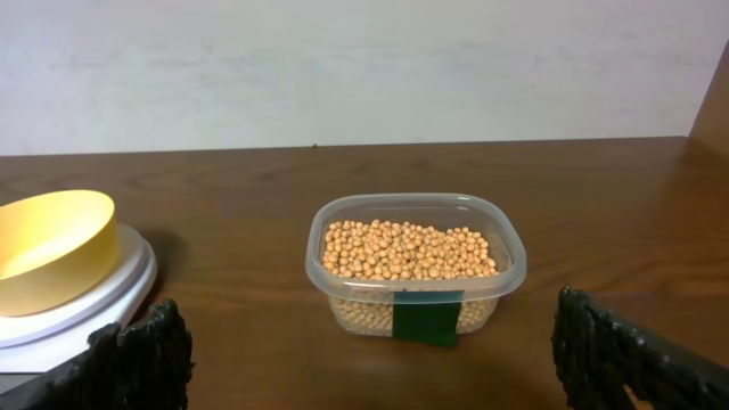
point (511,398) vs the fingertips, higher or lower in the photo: Lower
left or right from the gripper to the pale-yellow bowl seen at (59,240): Left
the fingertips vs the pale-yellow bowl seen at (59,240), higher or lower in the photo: Lower
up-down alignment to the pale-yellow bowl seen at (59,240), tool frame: Down by 9.7 cm
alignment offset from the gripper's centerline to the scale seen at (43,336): Left by 23.5 cm, then down by 13.1 cm
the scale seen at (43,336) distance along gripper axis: 13.1 cm
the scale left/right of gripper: Left
